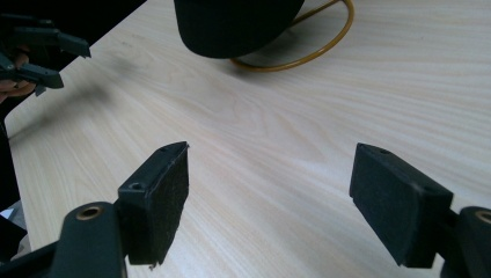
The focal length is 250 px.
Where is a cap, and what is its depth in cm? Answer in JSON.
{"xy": [237, 22], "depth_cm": 20.7}
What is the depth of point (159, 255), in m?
0.072
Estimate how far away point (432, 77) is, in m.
0.201
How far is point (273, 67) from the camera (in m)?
0.275
